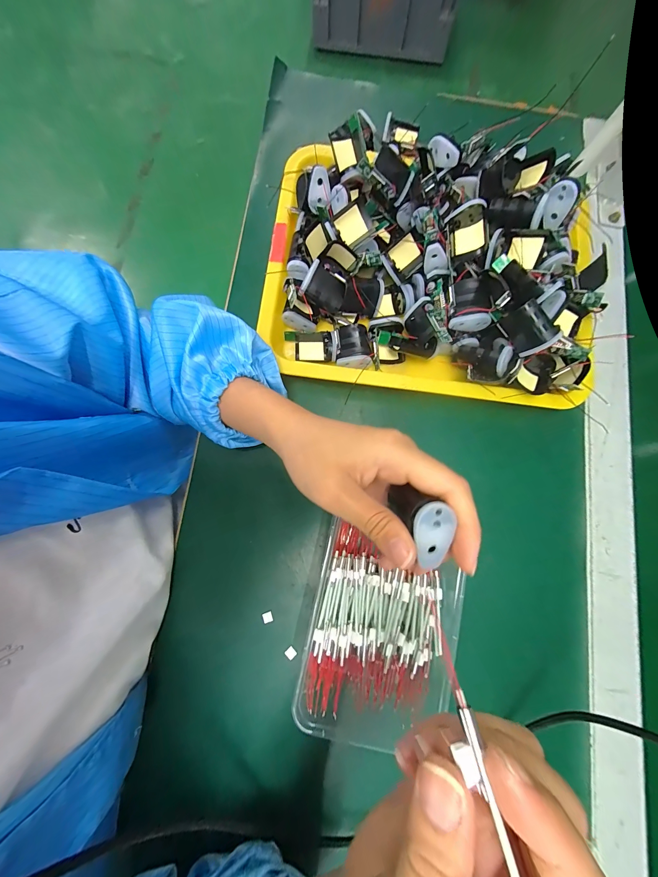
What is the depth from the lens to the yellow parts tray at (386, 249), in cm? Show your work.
Edge pixels: (272, 233), (608, 276)
True span across the view ~ 33.1 cm
Apparent span = sqrt((608 - 272)**2 + (276 - 233)**2) = 339 px
Focal length ~ 300 px
Distance from the camera = focal length * true span / apparent span = 300 * 33.1 / 339 = 29.3 cm
